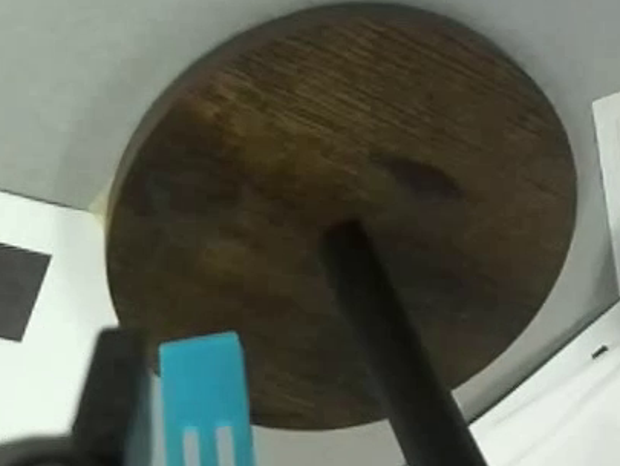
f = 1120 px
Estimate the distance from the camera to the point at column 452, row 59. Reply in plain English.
The point at column 452, row 59 lies at roughly 36.3 cm from the camera.
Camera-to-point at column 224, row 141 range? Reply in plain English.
Along the camera's viewing axis, the point at column 224, row 141 is 36.2 cm out.
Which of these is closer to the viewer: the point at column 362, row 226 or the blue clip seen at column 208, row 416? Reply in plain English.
Comparing how far the point at column 362, row 226 and the blue clip seen at column 208, row 416 are from the camera, the nearer is the blue clip seen at column 208, row 416.
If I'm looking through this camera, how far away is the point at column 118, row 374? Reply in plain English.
From the viewpoint of this photo, the point at column 118, row 374 is 13.9 cm away.
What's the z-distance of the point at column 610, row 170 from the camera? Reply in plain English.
From where the picture was taken, the point at column 610, row 170 is about 41.5 cm away.
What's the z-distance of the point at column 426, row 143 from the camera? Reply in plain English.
The distance from the camera to the point at column 426, row 143 is 37.7 cm.
